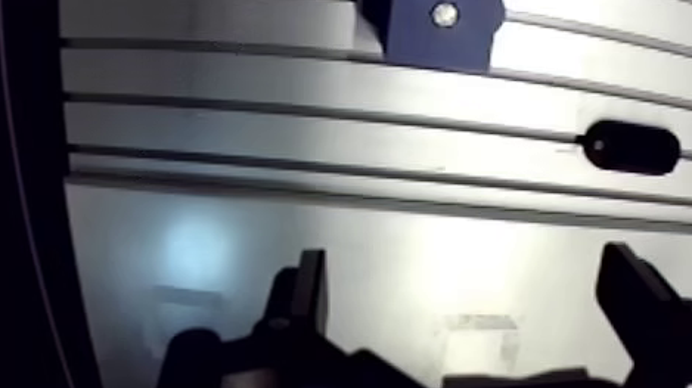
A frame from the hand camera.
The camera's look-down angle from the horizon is 68 degrees.
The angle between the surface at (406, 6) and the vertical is 89 degrees.
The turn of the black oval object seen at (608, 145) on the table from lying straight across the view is 1 degree.
